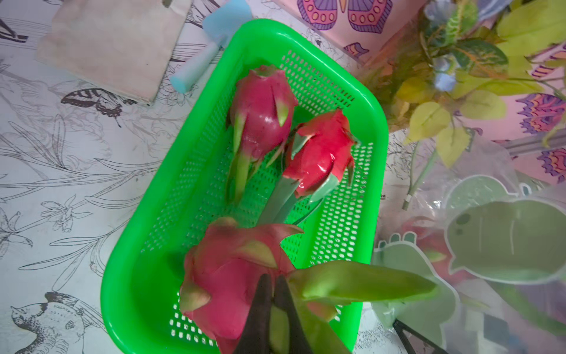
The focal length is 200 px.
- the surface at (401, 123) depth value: 36.9 centimetres
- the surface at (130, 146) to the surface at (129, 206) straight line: 7.3 centimetres
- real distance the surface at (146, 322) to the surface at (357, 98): 36.9 centimetres
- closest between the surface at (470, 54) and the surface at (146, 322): The surface at (146, 322)
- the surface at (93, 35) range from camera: 26.0 centimetres
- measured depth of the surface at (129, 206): 24.8 centimetres
